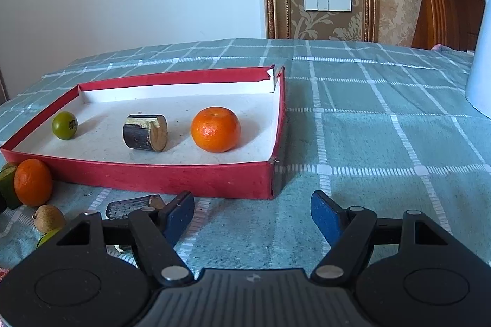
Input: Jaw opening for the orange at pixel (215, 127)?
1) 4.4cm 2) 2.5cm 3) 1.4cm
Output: 1
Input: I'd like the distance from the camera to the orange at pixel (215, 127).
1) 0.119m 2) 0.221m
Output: 2
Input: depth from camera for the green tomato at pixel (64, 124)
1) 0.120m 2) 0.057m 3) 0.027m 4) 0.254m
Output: 4
